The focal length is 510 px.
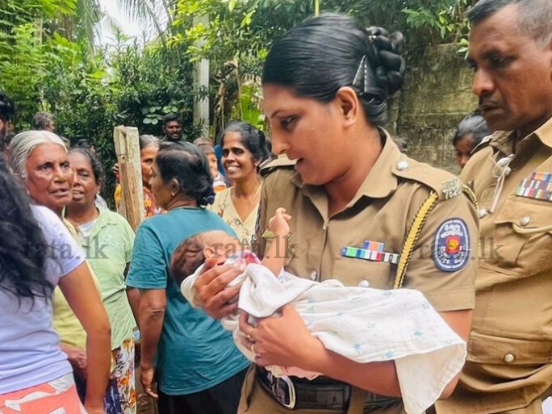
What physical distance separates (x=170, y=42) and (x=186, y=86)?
835 mm

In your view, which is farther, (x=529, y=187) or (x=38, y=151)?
(x=38, y=151)

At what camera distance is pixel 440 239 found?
3.78 feet

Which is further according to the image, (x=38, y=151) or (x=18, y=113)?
(x=18, y=113)

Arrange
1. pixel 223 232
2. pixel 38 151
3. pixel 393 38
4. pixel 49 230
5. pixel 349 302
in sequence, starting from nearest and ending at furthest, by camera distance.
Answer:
pixel 349 302, pixel 393 38, pixel 49 230, pixel 223 232, pixel 38 151

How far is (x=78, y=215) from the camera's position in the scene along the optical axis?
3.10 metres

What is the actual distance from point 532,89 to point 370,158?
56cm

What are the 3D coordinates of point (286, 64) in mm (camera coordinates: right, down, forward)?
(27, -352, 1268)

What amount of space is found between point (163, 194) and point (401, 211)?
1.70m

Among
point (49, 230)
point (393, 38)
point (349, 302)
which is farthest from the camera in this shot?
point (49, 230)

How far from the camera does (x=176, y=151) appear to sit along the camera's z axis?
8.81ft

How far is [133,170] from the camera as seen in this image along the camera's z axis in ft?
13.6

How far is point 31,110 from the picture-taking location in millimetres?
8806

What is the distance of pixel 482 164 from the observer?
1849 millimetres

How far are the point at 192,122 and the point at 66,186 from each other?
7.07 m

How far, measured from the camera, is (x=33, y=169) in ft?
8.51

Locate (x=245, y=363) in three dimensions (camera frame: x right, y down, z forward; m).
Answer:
(-0.16, 0.81, 2.65)

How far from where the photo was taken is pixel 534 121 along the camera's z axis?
5.19 ft

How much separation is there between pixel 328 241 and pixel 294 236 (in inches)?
4.2

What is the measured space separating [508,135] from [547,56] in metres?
0.33

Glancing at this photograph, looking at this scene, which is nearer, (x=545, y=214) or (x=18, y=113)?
(x=545, y=214)

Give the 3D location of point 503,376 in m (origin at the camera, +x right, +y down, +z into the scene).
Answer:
(0.68, 0.51, 1.54)

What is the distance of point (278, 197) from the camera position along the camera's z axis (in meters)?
1.50
